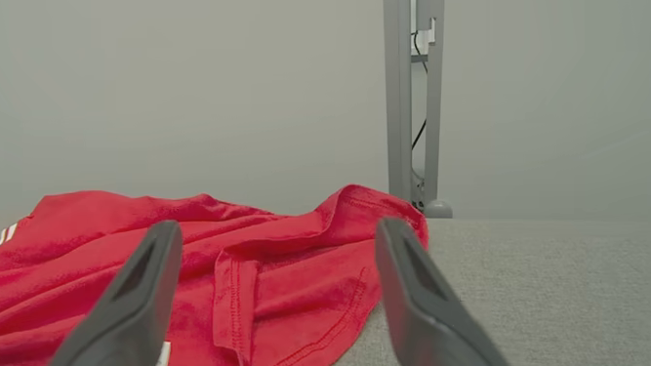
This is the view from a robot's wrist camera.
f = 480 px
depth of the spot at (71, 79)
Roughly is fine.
I'd say 71 cm.
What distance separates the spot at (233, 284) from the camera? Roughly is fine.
Estimated at 29 cm.
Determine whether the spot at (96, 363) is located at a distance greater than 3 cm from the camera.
Yes.
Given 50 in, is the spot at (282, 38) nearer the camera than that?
Yes.
